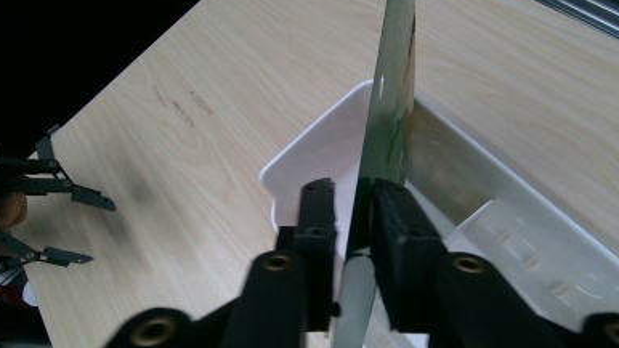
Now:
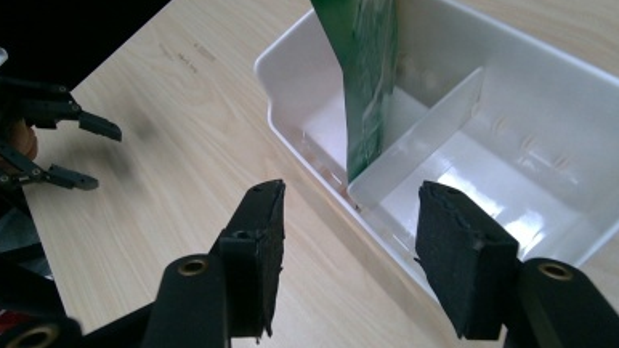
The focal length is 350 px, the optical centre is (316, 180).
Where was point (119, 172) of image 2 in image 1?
[115, 233]
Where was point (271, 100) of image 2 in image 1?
[275, 200]
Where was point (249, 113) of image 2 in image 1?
[249, 182]
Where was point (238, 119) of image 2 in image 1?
[238, 188]
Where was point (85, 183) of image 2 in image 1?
[82, 264]
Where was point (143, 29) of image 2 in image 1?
[134, 64]
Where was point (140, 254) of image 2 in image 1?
hidden
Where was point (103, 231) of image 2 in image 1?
[101, 298]
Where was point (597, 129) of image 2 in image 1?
[606, 286]
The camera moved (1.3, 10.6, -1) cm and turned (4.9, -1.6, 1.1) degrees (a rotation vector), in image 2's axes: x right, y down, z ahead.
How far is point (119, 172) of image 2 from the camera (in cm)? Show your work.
In image 1: (115, 233)
Lens distortion: small
Corrected for the turn = (115, 233) rotated by (-4.9, 1.6, -1.1) degrees = (126, 267)
Disparity in y = 267 - 172 = 95 px
Pixels from centre = 267 - 180 = 87 px
Depth = (focal length * move down - pixels from centre * move ahead) / disparity = (350 * 10.6 - 87 * (-1)) / 95 = (3710 - (-87)) / 95 = 3797 / 95 = 40.0 cm
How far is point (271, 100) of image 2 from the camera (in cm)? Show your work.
In image 1: (275, 200)
Lens distortion: small
Corrected for the turn = (275, 200) rotated by (-4.9, 1.6, -1.1) degrees = (285, 231)
Disparity in y = 231 - 100 = 131 px
Pixels from centre = 231 - 180 = 51 px
Depth = (focal length * move down - pixels from centre * move ahead) / disparity = (350 * 10.6 - 51 * (-1)) / 131 = (3710 - (-51)) / 131 = 3761 / 131 = 28.7 cm
